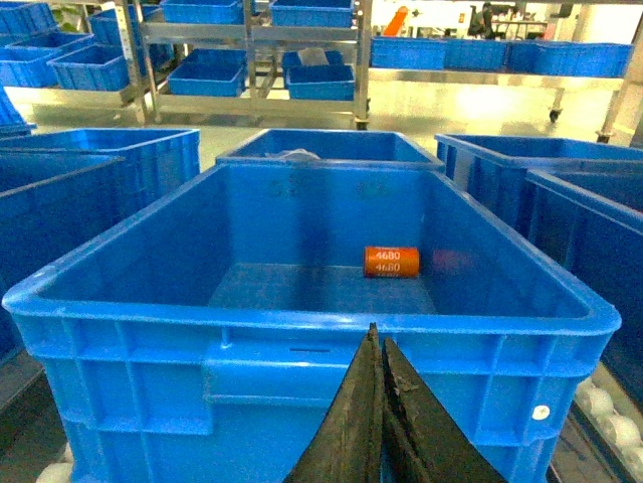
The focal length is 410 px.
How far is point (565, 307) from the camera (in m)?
0.232
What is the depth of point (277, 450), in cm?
23.3
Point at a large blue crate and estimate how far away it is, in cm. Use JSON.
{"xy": [206, 334], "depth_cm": 20.0}
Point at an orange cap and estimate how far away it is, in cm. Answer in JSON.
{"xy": [383, 261], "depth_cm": 58.2}
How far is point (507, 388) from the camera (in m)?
0.215
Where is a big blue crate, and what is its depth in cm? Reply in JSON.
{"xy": [487, 166], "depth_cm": 69.2}
